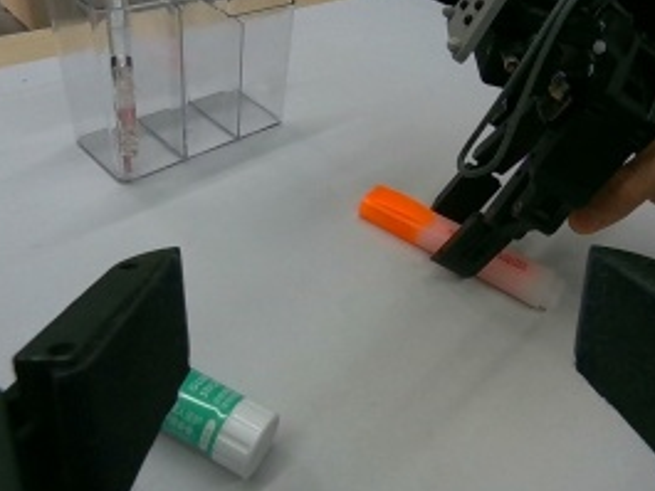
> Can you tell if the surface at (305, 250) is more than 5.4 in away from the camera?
Yes
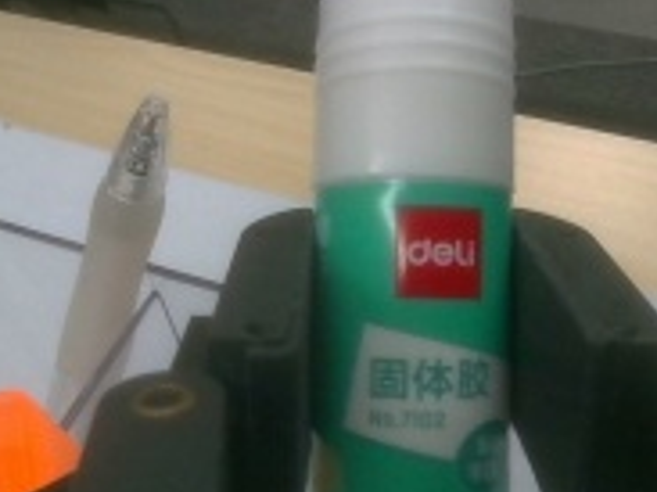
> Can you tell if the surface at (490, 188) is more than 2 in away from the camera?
Yes
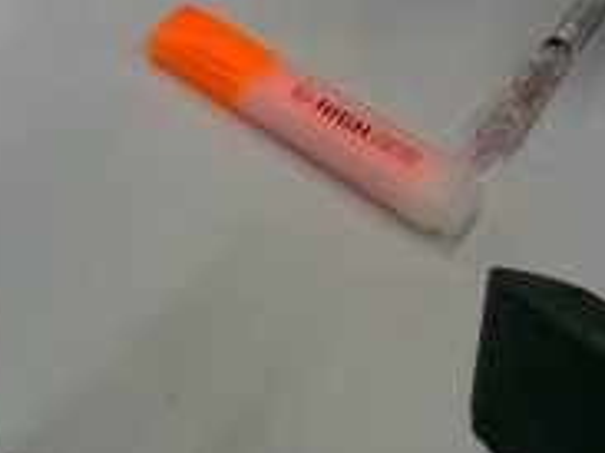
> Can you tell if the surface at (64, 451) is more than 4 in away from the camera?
Yes
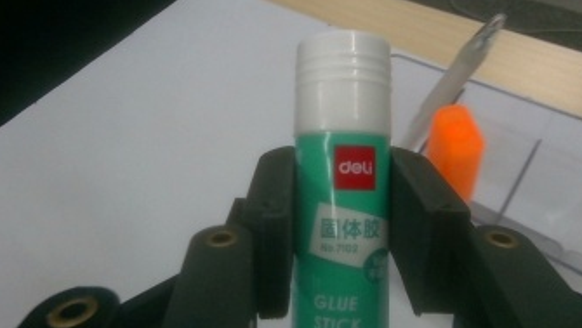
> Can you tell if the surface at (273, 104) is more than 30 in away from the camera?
No
